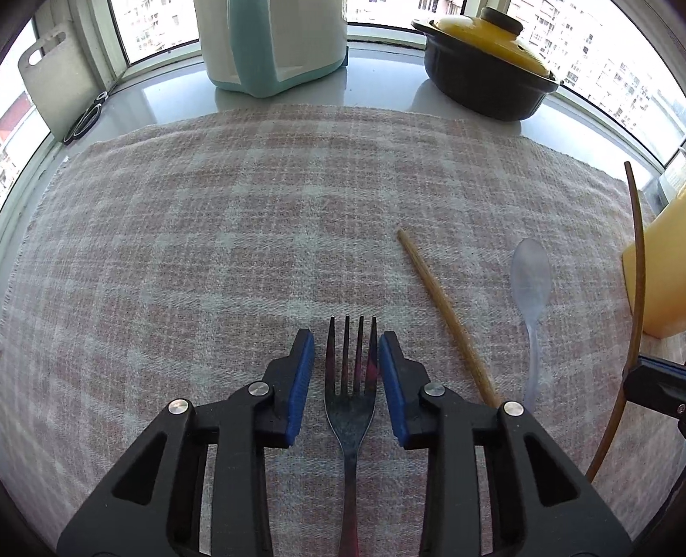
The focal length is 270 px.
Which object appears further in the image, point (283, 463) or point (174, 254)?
point (174, 254)

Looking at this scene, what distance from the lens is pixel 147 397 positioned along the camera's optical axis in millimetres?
108

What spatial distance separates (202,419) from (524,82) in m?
0.33

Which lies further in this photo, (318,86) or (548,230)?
(318,86)

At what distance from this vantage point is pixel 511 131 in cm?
21.5

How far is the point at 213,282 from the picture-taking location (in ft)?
0.45

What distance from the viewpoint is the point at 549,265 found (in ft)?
0.49

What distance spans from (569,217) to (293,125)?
0.25 m

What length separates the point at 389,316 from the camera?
5.27 inches

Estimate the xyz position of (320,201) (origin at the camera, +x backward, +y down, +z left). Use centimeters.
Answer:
(-15.9, -4.7, 1.4)

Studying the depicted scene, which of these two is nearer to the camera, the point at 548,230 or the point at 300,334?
the point at 300,334

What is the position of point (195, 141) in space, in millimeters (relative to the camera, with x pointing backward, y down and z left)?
(-185, -117, 128)

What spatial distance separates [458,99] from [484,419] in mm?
294

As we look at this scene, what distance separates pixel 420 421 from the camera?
70mm

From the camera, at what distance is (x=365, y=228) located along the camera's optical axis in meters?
0.15

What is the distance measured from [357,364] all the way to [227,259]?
0.297 feet

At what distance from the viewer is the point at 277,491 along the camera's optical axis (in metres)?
0.10

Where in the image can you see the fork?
(350, 414)
